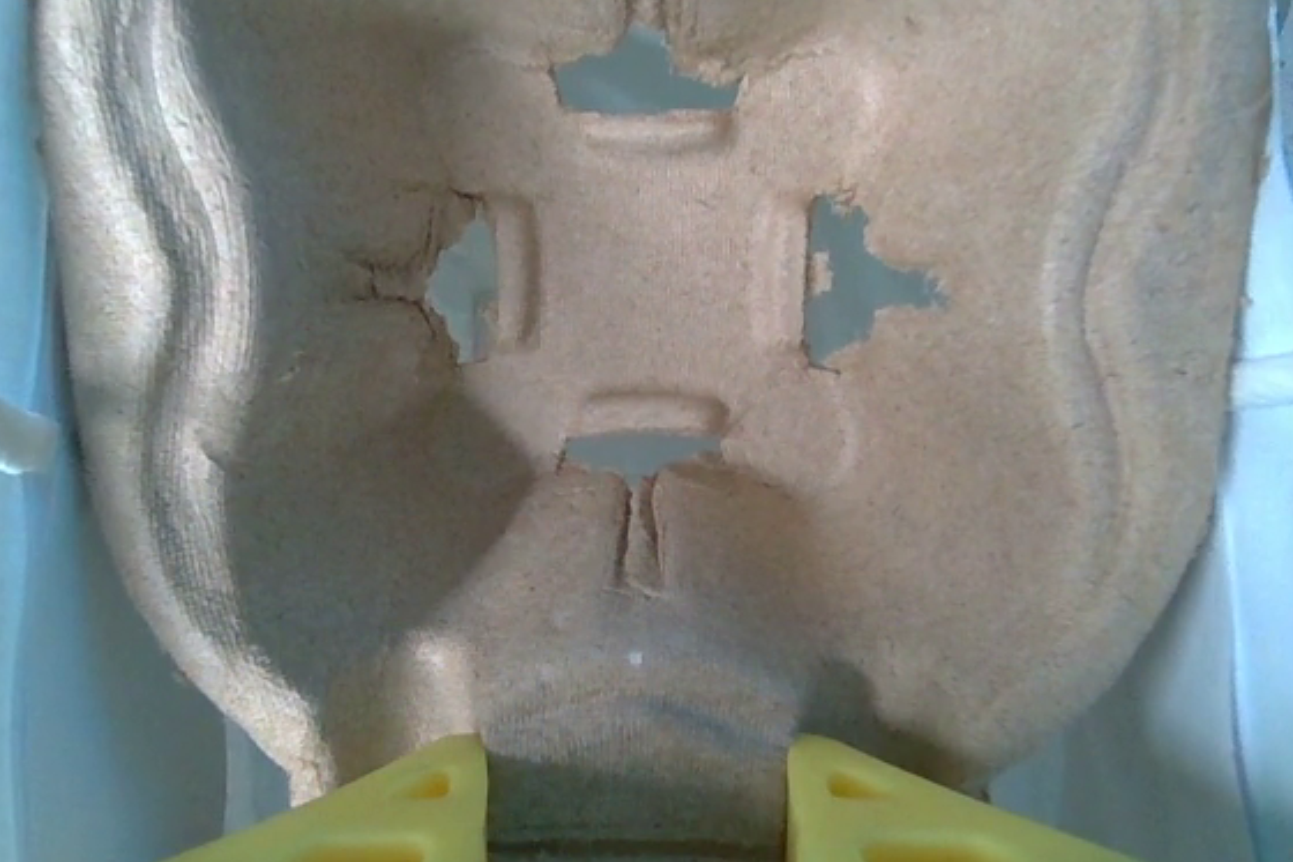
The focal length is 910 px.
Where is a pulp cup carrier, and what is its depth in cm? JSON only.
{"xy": [624, 301], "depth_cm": 10.2}
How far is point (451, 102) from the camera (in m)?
0.10
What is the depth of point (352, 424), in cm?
9.3
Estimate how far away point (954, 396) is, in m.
0.09
